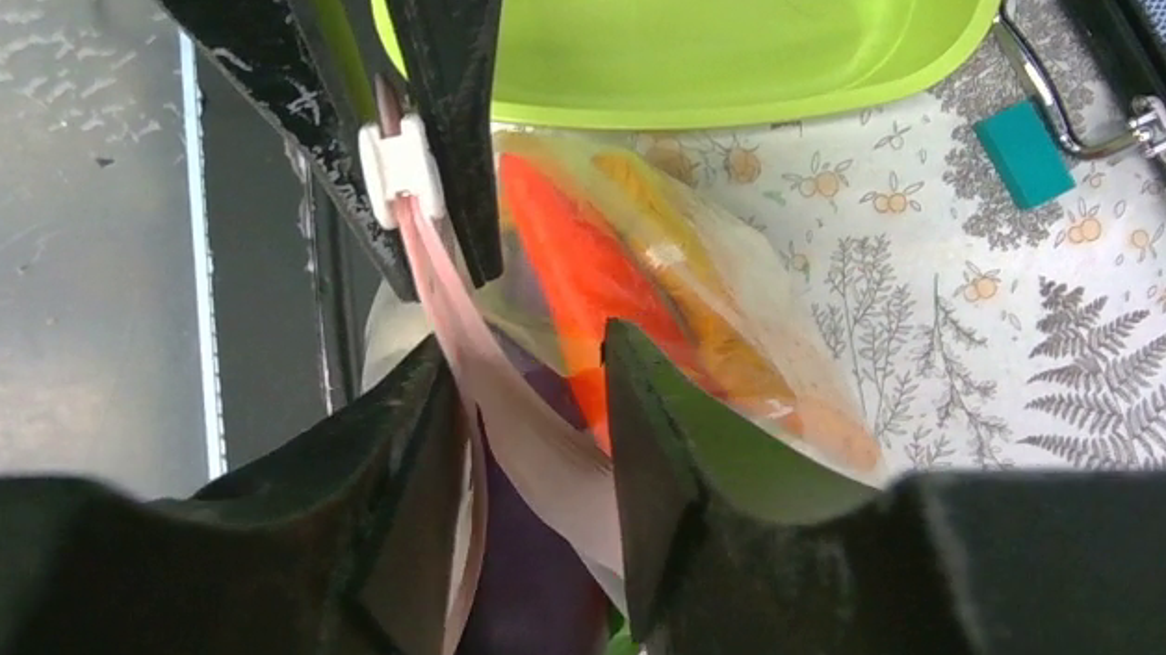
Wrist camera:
1. Camera-to-teal block at pixel (1012,134) range?
A. 43.3 in
B. 15.6 in
C. 26.0 in
D. 9.4 in
B
2. I need the length of the teal block at pixel (1012,134).
A. 2.0 in
B. 6.6 in
C. 3.6 in
A
3. I'm curious how wide the teal block at pixel (1012,134) is.
A. 2.5 in
B. 5.4 in
C. 1.2 in
D. 11.7 in
C
